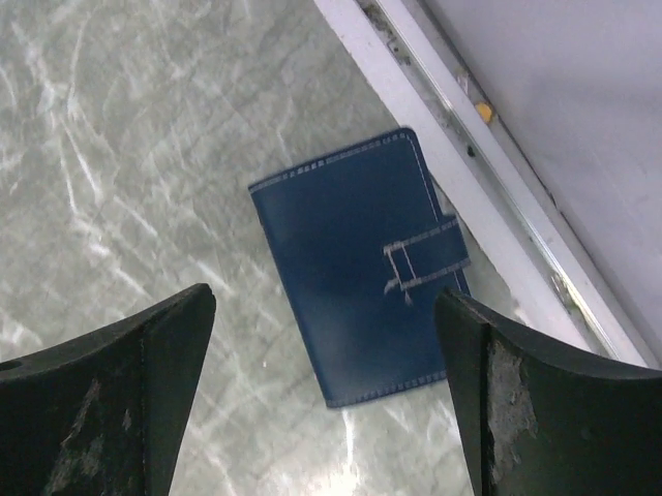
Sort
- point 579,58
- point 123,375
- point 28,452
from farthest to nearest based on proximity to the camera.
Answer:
point 579,58
point 123,375
point 28,452

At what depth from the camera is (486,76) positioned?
205 mm

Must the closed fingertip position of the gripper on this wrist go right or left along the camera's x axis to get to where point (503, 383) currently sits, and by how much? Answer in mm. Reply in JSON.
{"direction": "right", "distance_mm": 38}

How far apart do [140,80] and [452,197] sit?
0.154 meters

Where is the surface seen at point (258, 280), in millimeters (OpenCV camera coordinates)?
(-38, 17, 190)

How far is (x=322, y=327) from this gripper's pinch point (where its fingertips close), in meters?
0.030

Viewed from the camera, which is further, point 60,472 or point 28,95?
point 28,95

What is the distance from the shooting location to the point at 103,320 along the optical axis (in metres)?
0.191

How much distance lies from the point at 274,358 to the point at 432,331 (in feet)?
0.247

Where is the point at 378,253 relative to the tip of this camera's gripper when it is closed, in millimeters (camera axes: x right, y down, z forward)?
(19, -13, 18)

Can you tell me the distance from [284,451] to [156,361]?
0.116m

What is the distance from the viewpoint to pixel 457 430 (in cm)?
19.3

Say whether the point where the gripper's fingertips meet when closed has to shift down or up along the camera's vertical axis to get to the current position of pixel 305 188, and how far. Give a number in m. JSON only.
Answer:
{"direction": "up", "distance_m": 0.040}

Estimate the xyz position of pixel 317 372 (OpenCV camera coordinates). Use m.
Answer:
(-0.009, 0.055, 0.177)

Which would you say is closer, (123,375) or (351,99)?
(123,375)

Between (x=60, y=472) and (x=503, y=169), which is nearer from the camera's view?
(x=60, y=472)

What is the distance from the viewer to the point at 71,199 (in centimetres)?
18.8

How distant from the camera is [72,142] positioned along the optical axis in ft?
0.614

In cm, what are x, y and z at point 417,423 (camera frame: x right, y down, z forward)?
(3.7, 8.5, 19.3)

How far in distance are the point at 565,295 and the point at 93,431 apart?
204 millimetres

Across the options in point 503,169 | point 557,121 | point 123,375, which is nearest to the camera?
point 123,375

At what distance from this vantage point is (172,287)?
0.190 meters

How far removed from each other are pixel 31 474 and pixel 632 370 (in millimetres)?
98

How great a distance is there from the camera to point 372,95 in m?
0.186

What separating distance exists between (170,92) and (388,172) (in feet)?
0.355

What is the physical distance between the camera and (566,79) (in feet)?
0.528

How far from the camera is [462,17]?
0.194 meters
